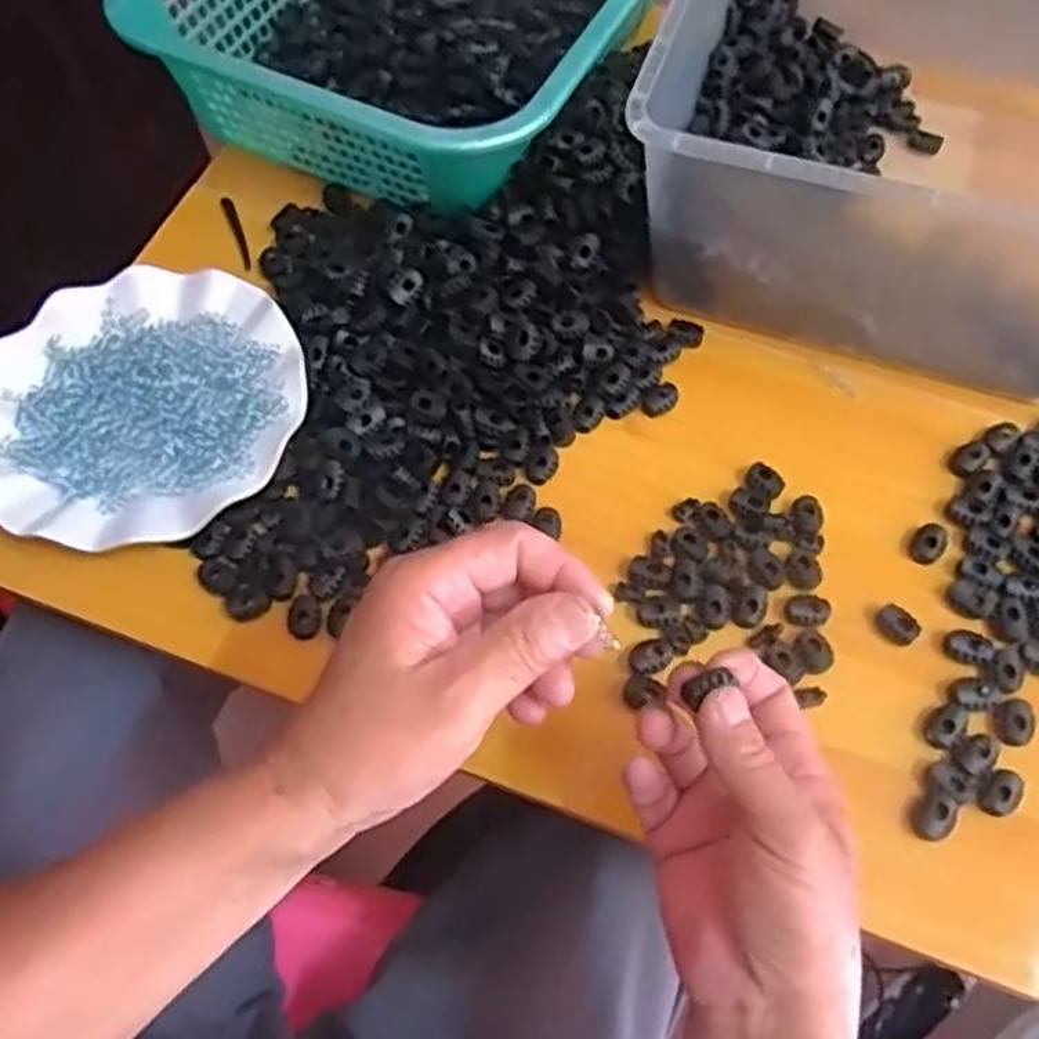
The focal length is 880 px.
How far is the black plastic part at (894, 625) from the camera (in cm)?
45.1
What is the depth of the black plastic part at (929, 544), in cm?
47.3
